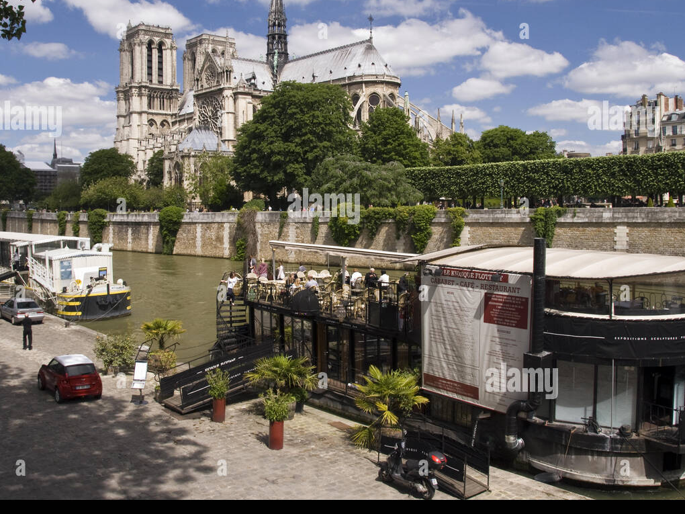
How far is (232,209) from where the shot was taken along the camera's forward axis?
56219 mm

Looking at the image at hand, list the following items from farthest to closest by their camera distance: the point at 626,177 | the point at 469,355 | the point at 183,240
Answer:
the point at 183,240
the point at 626,177
the point at 469,355

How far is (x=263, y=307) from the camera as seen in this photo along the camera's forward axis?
54.8 ft

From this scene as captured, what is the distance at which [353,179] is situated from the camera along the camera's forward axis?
149ft

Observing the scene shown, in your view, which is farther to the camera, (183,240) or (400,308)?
(183,240)

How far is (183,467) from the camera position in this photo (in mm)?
10236

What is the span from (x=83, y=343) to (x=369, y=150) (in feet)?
140

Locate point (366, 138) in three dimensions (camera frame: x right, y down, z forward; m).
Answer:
(2.19, -10.92, 60.73)

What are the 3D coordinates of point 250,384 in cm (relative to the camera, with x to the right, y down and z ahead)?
(-200, 276, 1432)

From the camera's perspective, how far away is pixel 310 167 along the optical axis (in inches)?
2114

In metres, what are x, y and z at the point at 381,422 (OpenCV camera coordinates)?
(0.66, 2.85, 11.53)

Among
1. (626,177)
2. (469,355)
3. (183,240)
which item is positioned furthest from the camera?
(183,240)

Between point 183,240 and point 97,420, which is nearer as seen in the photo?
point 97,420

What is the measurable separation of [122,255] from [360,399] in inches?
2003

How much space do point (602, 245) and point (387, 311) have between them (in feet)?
86.8

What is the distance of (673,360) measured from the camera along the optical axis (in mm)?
10270

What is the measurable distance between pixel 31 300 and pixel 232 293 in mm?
9895

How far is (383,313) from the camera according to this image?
1351 centimetres

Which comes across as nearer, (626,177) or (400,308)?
(400,308)

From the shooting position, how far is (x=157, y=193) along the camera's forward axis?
242 feet

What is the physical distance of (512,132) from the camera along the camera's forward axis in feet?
239

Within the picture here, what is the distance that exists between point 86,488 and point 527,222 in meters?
33.5

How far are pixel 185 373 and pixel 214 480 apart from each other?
440 cm
